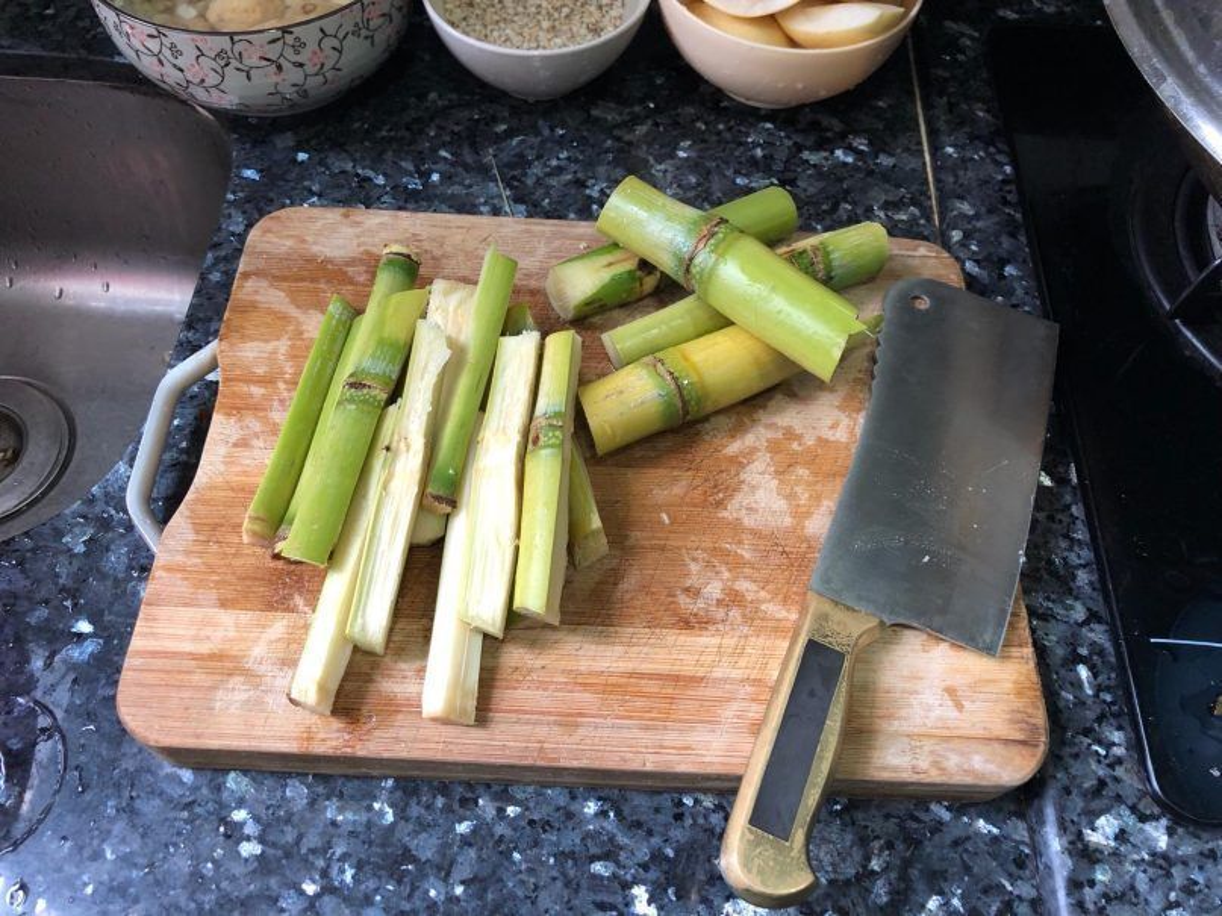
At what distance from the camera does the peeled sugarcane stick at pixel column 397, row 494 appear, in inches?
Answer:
24.3 inches
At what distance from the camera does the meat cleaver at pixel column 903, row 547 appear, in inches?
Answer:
24.1 inches
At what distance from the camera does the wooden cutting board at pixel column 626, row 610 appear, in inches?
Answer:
24.2 inches
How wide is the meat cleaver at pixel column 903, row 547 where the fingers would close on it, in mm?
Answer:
86 millimetres
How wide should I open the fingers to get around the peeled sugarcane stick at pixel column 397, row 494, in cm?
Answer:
1.8 centimetres
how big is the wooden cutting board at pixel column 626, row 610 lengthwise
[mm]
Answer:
381 millimetres
